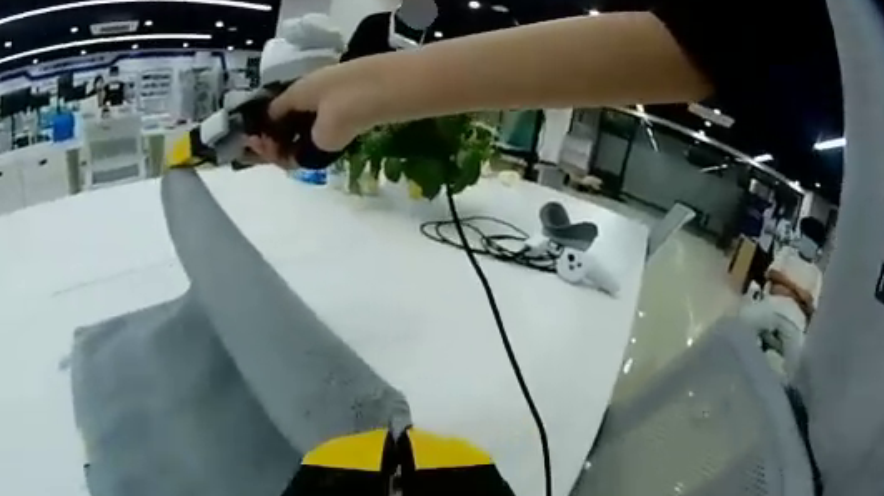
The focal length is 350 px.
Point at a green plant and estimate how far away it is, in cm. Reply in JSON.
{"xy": [432, 152], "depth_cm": 72.7}
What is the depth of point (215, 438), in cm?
22.6
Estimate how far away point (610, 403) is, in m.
0.34
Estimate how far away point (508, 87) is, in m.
0.18
